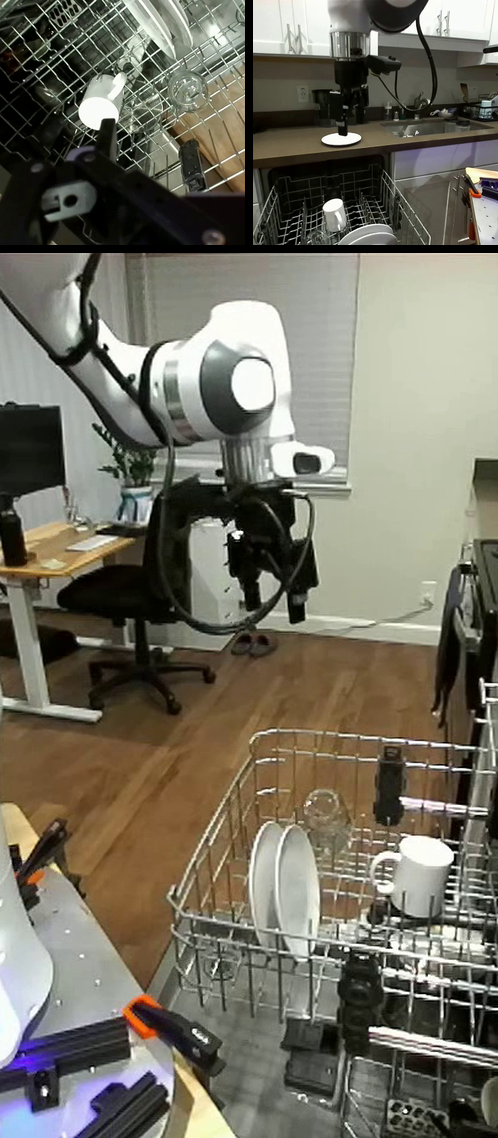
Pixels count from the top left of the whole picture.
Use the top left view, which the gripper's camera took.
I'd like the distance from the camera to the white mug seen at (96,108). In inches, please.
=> Estimated at 22.8 inches.
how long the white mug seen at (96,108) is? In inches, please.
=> About 4.8 inches.
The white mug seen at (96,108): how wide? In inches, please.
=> I'd put it at 3.0 inches.
